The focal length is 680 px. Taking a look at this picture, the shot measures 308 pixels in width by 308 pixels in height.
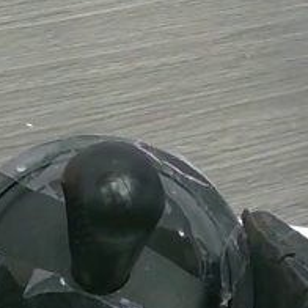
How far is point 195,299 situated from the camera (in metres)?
0.13

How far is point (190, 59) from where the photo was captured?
0.31 m

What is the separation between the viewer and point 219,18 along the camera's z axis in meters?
0.32

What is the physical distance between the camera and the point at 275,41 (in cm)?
32.0

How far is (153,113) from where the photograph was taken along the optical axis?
11.41 inches

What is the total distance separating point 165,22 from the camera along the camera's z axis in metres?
0.32

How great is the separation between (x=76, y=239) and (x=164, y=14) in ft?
0.74

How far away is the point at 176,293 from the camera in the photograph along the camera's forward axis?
0.13 meters

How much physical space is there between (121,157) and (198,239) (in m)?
0.04

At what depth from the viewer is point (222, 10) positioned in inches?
12.85

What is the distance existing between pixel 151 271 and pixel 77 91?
172mm

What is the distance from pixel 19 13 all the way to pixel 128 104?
7.0 cm

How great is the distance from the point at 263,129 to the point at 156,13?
0.08m

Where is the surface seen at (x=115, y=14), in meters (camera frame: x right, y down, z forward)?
(-0.018, -0.065, 0.317)

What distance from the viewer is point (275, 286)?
0.398 ft

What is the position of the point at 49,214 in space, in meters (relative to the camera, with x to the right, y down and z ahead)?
(-0.021, 0.012, 0.134)

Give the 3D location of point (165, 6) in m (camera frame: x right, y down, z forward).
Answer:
(0.005, -0.070, 0.323)

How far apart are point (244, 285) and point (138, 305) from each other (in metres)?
0.02
